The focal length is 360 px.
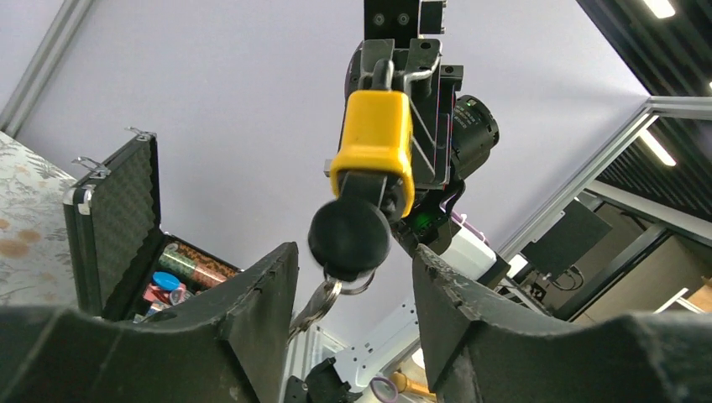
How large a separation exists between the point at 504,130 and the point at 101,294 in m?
0.804

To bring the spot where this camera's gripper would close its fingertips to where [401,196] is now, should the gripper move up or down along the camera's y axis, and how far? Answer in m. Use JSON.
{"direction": "up", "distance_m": 0.022}

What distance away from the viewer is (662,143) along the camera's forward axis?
3553 mm

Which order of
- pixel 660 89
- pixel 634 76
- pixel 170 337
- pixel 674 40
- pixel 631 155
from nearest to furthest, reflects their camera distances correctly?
pixel 170 337 → pixel 634 76 → pixel 674 40 → pixel 660 89 → pixel 631 155

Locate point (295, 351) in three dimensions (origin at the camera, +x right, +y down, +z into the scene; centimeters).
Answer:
(-14.0, 32.6, 80.4)

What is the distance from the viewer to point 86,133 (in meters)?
0.764

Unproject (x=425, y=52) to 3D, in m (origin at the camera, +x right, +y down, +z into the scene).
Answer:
(0.043, -0.097, 0.229)

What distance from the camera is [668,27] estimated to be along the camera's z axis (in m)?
2.582

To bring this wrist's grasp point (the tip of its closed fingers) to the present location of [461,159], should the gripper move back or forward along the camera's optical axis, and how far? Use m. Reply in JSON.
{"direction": "forward", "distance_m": 0.170}

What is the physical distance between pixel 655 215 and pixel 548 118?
4396 mm

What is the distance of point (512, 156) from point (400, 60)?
27.22 inches

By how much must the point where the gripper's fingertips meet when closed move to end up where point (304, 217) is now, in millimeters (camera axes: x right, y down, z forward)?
(-124, 11, 710)

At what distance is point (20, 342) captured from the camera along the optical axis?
1.31 inches

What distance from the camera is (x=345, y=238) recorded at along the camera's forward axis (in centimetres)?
9.8

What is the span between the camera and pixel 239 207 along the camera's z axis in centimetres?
83.9

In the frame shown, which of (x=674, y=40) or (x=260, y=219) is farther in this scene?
(x=674, y=40)

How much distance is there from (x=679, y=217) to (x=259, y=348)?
5.194 metres

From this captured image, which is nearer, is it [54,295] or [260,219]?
[54,295]

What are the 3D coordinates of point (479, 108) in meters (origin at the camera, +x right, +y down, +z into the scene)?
(0.107, -0.085, 0.318)

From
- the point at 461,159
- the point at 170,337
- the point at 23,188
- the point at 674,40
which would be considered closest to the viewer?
the point at 170,337

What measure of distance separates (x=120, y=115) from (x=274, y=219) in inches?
15.46

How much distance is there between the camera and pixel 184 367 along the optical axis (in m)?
0.056

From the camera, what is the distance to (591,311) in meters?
4.443

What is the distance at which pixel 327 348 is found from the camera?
2.943 ft

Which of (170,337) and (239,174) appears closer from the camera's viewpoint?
(170,337)

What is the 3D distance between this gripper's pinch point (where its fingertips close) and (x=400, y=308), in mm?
458

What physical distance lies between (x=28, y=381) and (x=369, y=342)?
586 mm
